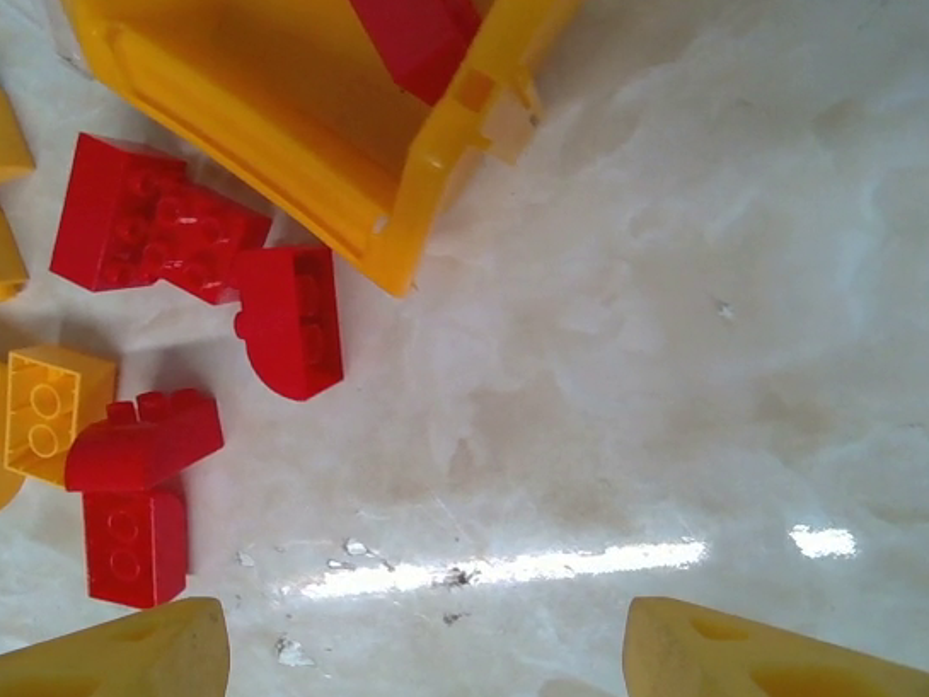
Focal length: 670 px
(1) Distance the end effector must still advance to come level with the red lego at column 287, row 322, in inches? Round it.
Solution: around 5 inches
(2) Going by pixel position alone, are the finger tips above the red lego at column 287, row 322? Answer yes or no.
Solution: no
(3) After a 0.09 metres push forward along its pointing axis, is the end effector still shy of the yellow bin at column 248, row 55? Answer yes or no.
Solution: yes
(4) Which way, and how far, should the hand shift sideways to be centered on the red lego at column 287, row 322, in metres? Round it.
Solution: left by 0.04 metres
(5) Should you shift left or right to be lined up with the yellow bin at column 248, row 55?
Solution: left
